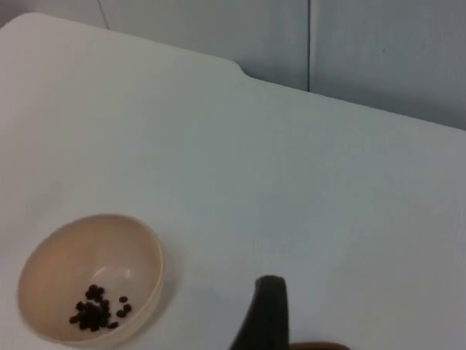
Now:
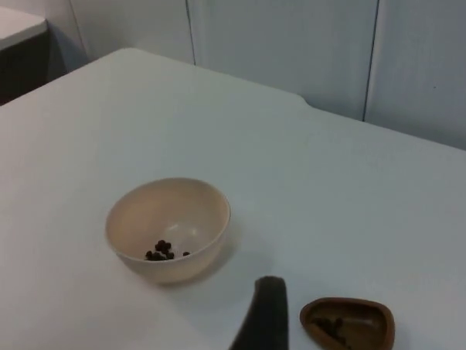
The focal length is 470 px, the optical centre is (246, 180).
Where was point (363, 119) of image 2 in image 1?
[308, 88]
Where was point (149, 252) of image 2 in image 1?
[80, 303]
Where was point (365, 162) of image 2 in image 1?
[313, 146]
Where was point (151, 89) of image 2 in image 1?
[59, 70]
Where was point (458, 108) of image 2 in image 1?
[410, 70]
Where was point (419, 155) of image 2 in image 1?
[371, 130]
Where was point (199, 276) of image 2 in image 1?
[140, 328]
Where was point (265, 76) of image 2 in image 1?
[191, 40]
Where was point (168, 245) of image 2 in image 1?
[101, 290]
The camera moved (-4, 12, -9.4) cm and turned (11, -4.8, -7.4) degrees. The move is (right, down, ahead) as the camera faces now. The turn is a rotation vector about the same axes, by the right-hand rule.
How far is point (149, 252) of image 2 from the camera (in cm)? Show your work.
Match in image 1: (80, 303)
Lens distortion: small
Corrected for the turn = (80, 303) rotated by (-11, 4.8, 7.4) degrees = (93, 379)
Parallax in y = 379 - 252 = 127 px
Pixels from centre = 379 - 180 = 199 px
Depth = (focal length * move down - pixels from centre * move ahead) / parallax = (470 * 12 - 199 * (-9.4)) / 127 = (5640 - (-1870.6)) / 127 = 7510.6 / 127 = 59.1 cm
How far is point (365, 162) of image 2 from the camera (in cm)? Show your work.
Match in image 1: (313, 146)
Lens distortion: small
Corrected for the turn = (313, 146) rotated by (-11, 4.8, 7.4) degrees = (352, 248)
Parallax in y = 248 - 162 = 86 px
Pixels from centre = 248 - 180 = 68 px
Depth = (focal length * move down - pixels from centre * move ahead) / parallax = (470 * 12 - 68 * (-9.4)) / 86 = (5640 - (-639.2)) / 86 = 6279.2 / 86 = 73.0 cm
